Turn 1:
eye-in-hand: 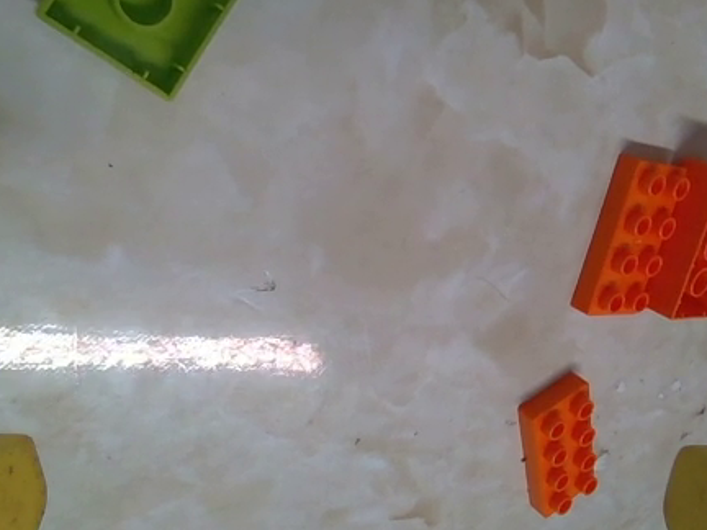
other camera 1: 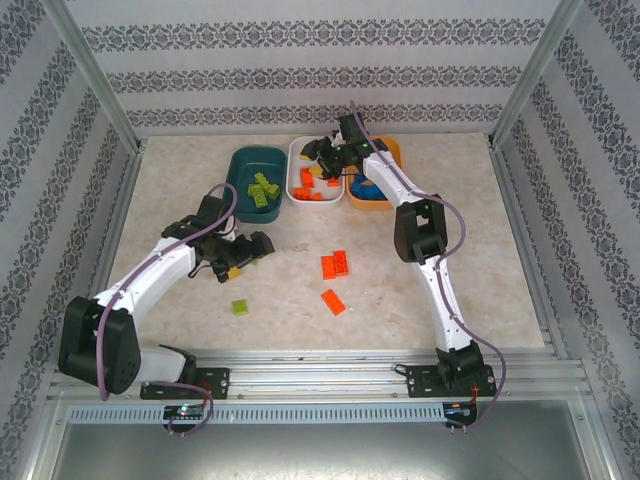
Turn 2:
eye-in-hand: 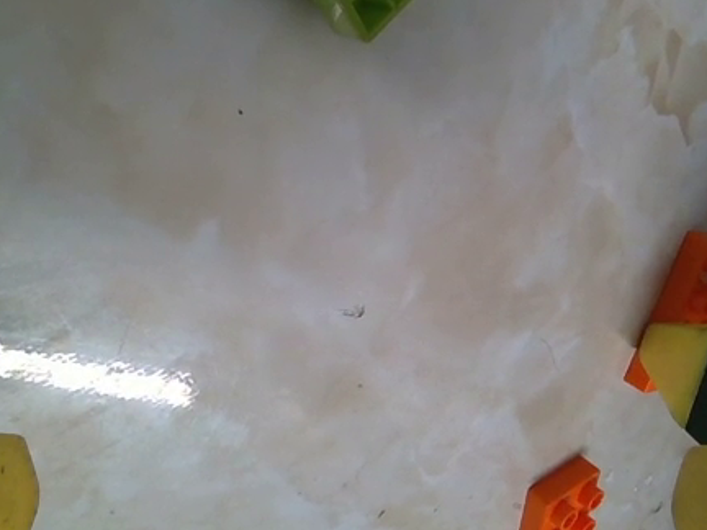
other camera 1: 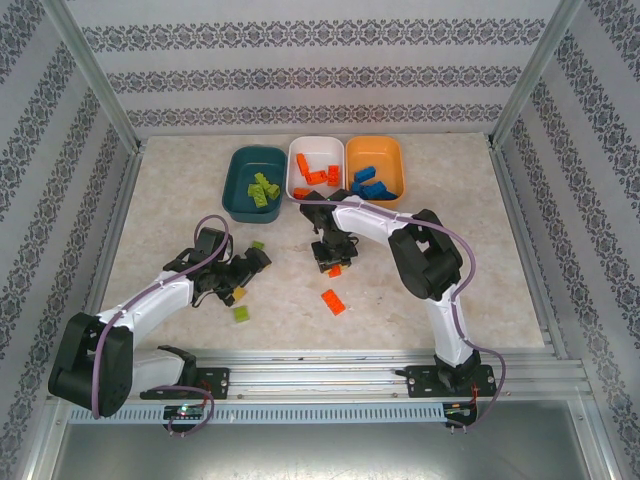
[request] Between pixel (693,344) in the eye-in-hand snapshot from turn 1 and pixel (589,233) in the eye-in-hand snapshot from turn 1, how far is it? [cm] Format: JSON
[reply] {"value_cm": 11.8}
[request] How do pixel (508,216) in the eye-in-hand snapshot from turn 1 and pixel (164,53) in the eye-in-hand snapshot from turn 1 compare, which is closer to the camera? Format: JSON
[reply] {"value": "pixel (164,53) in the eye-in-hand snapshot from turn 1"}
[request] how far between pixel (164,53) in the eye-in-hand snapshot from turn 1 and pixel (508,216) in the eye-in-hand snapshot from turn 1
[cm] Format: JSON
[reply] {"value_cm": 13.2}
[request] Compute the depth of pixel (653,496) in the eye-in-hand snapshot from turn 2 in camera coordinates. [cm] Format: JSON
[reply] {"value_cm": 33.5}
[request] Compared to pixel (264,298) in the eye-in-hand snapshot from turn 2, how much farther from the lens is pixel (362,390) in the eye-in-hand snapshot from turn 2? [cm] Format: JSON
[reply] {"value_cm": 3.0}
